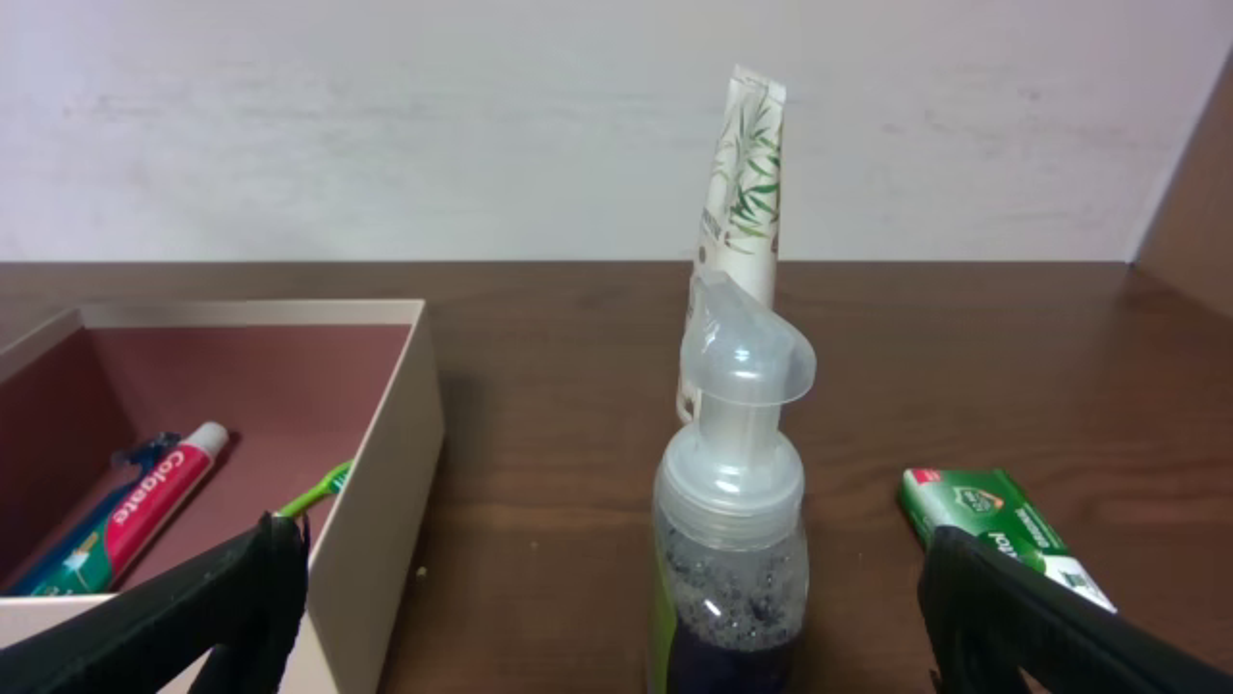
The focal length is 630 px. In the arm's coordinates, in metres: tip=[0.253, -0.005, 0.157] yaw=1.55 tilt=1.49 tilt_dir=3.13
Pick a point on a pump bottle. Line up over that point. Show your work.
Pump bottle: at (733, 521)
Going straight down, the gripper lands: below the picture
Error right in the picture ≈ 0.031 m
Error up in the picture ≈ 0.055 m
Picture right, in the arm's axes = (cos(yaw), sin(yaw)) = (cos(1.55), sin(1.55)) = (0.021, 1.000)
Picture up, in the arm's axes = (-sin(yaw), cos(yaw)) = (-1.000, 0.021)
Move = error right · picture right + error up · picture up = 0.031 · (0.021, 1.000) + 0.055 · (-1.000, 0.021) = (-0.054, 0.032) m
Target = tip + move = (0.253, -0.005) + (-0.054, 0.032) = (0.199, 0.027) m
Distance to move = √((-0.054)² + 0.032²) = 0.063 m
Lined up to begin with (within 0.02 m)? 0.063 ≥ 0.02, so no
